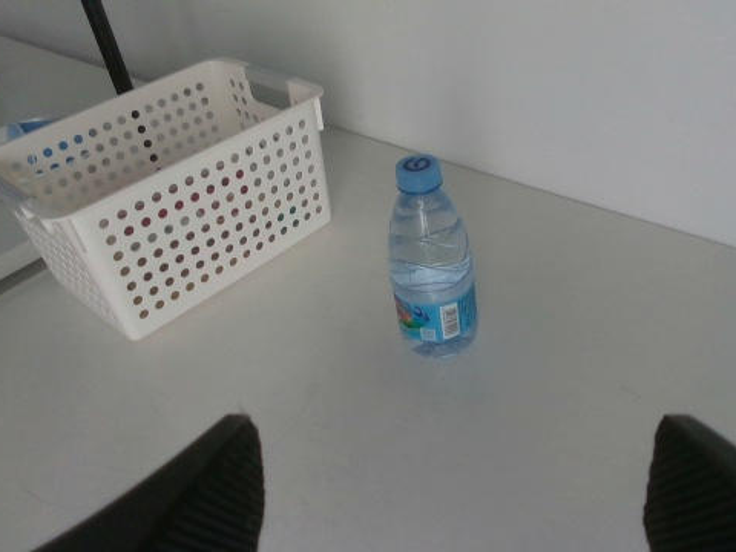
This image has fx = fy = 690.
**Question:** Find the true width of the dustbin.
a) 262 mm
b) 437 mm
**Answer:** a

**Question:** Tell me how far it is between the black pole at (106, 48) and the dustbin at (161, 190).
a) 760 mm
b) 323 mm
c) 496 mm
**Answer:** b

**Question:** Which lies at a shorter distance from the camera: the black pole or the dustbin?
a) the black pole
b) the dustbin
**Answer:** b

